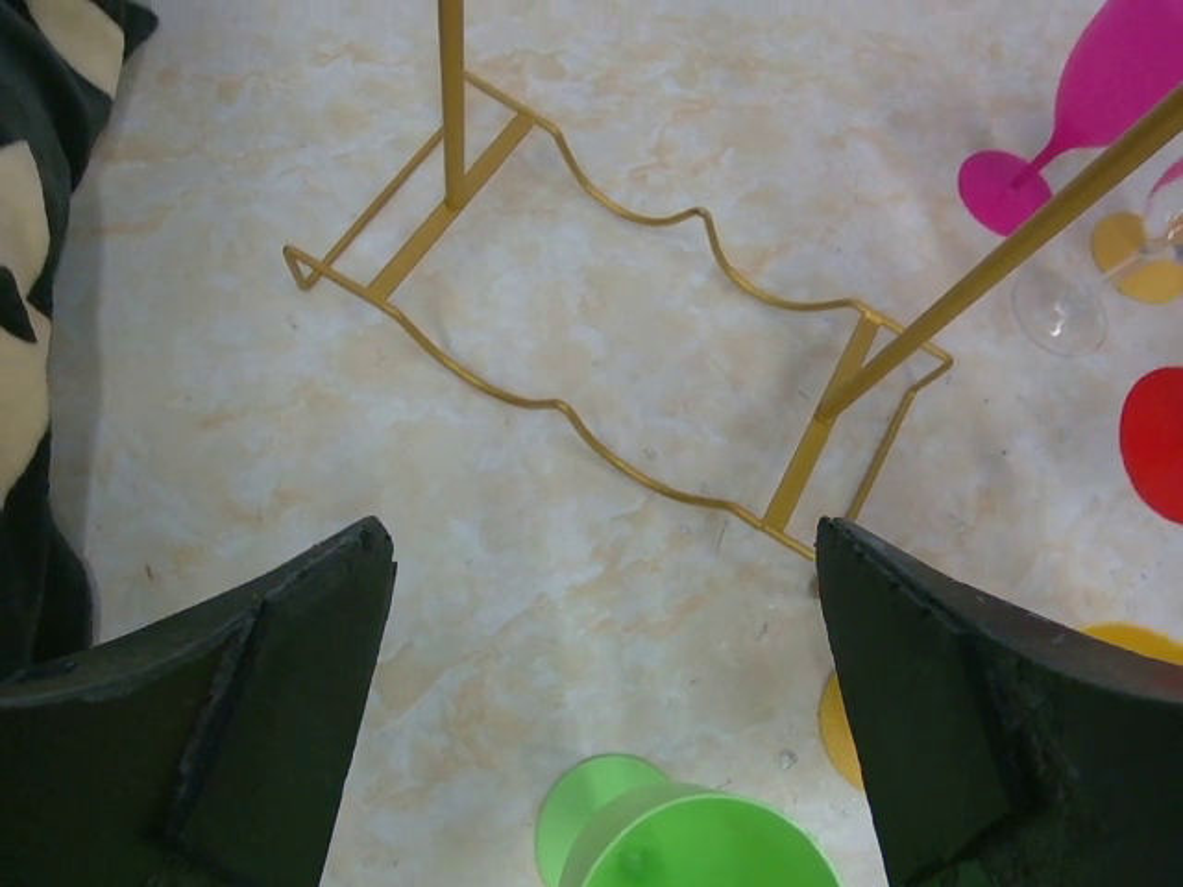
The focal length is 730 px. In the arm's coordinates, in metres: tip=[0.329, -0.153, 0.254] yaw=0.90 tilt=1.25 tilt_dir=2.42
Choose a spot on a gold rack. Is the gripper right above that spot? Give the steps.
Gold rack: at (1143, 137)
Going straight down, the gripper lands at: (543, 652)
Gap right in the image ≈ 0.151 m
Gap up in the image ≈ 0.117 m
Image right, in the arm's axes = (cos(yaw), sin(yaw)) = (cos(0.90), sin(0.90)) = (0.622, 0.783)
Image up, in the arm's axes = (-sin(yaw), cos(yaw)) = (-0.783, 0.622)
Move = gap right · image right + gap up · image up = 0.151 · (0.622, 0.783) + 0.117 · (-0.783, 0.622) = (0.002, 0.191) m
Target = tip + move = (0.329, -0.153) + (0.002, 0.191) = (0.331, 0.038) m
Length of the move = √(0.002² + 0.191²) = 0.191 m
Lined up (within 0.02 m)? 0.191 ≥ 0.02, so no
